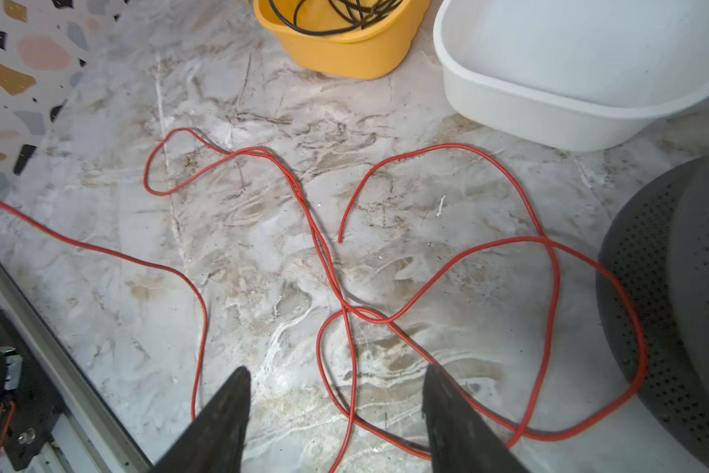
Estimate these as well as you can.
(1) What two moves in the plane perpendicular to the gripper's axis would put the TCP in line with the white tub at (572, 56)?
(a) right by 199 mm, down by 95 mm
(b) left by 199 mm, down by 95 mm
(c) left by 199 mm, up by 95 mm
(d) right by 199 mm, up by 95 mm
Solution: (d) right by 199 mm, up by 95 mm
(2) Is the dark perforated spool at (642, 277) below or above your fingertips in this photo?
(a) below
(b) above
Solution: (b) above
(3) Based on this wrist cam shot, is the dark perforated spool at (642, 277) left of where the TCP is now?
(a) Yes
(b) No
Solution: (b) No
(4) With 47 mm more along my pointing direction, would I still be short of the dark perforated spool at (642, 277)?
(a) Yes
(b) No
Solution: (a) Yes
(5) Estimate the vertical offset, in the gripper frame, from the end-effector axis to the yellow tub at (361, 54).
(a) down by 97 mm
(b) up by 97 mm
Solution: (b) up by 97 mm
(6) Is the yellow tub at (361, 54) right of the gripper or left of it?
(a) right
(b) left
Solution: (a) right
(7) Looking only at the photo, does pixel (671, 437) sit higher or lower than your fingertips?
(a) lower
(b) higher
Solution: (a) lower
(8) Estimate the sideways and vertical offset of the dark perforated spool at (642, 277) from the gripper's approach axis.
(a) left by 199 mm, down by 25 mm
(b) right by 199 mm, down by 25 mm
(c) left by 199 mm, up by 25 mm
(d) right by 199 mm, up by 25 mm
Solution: (b) right by 199 mm, down by 25 mm
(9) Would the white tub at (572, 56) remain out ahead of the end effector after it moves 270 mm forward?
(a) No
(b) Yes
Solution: (a) No
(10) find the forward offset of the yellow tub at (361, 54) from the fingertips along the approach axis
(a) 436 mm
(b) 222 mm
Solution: (b) 222 mm
